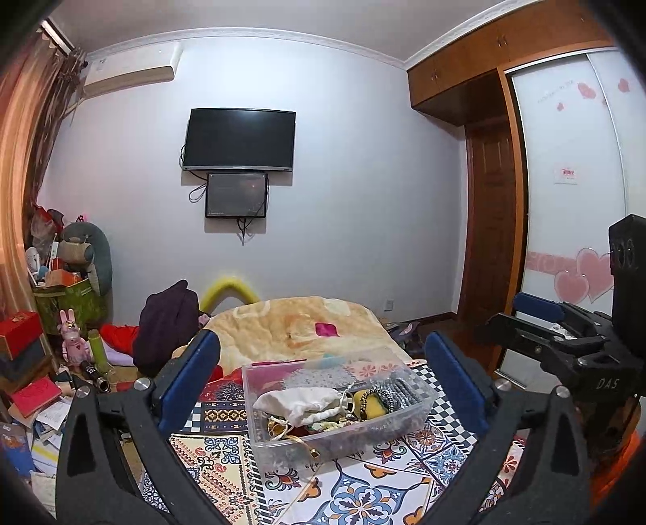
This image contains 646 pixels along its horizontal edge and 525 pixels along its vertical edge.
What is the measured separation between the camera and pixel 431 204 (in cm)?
205.8

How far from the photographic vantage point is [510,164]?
1.57 metres

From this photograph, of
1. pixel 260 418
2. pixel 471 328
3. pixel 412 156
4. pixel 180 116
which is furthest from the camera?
pixel 471 328

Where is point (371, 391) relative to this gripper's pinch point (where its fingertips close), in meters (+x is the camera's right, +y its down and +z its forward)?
(0.070, 0.156, 0.192)

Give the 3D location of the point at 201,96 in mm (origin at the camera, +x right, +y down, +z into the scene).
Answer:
(-854, -1153, 1303)

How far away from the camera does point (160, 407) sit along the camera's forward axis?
60 mm

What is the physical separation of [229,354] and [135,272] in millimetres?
1193

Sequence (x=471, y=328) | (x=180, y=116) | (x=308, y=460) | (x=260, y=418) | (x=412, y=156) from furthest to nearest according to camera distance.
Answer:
(x=471, y=328), (x=412, y=156), (x=180, y=116), (x=260, y=418), (x=308, y=460)

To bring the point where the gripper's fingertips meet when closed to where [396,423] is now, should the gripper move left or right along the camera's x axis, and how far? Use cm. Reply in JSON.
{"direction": "right", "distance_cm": 9.7}

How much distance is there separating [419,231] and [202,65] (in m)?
2.25

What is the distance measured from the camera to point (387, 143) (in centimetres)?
182.1

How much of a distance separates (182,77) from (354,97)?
1351mm

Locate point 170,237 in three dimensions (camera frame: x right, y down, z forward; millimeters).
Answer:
(-1006, -155, 1413)

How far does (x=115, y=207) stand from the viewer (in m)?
1.22

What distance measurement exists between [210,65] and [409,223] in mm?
2066

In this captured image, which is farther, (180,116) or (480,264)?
(480,264)

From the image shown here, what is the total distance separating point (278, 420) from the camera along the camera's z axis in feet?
0.83

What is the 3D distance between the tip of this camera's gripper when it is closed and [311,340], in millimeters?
712

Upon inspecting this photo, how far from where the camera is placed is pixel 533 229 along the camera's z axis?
1009mm

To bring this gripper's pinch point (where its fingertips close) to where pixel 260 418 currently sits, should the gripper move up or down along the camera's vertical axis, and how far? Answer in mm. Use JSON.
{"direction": "down", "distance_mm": 171}

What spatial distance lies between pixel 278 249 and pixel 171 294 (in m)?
0.87

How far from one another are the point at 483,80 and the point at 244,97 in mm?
1705

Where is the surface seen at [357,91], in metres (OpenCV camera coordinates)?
(0.272, -1.368, 1.664)

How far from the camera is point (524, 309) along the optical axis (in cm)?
17.9

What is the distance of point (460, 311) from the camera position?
7.411 ft

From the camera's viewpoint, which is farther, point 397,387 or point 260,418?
point 397,387
